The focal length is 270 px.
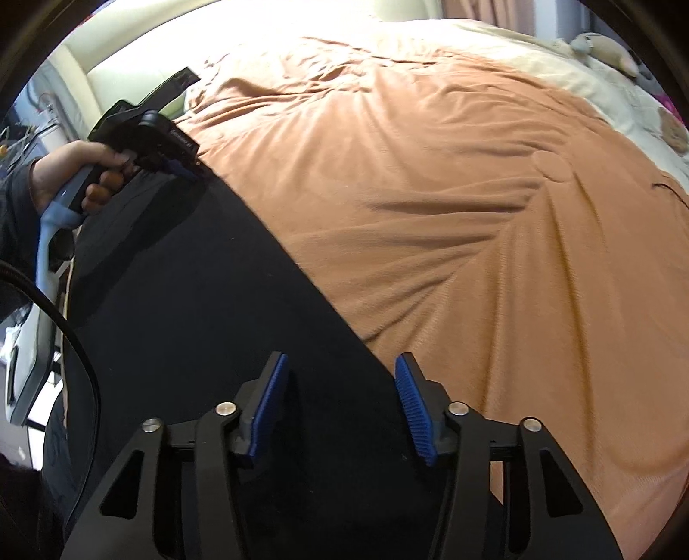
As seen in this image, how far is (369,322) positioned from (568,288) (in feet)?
0.44

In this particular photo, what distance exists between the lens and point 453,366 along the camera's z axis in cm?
12.8

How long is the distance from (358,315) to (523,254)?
11.9 centimetres

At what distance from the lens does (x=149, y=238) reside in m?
0.21

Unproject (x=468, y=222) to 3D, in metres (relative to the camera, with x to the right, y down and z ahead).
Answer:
(0.092, -0.050, 0.176)

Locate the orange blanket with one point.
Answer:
(473, 215)

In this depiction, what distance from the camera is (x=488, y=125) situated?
0.25m

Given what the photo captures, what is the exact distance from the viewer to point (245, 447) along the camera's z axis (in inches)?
2.41

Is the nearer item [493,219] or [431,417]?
[431,417]

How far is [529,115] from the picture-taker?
0.25 meters

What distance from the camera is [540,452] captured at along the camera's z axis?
0.05 metres

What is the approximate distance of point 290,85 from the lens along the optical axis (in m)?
0.42

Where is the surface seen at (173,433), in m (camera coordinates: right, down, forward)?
(-0.052, 0.045, 0.064)

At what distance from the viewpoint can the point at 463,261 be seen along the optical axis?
16.1 centimetres

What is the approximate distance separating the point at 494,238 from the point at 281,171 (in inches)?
8.09

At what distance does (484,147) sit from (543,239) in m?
0.13

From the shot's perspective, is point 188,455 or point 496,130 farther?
point 496,130

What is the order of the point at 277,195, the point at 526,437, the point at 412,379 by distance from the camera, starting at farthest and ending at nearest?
the point at 277,195 > the point at 412,379 > the point at 526,437
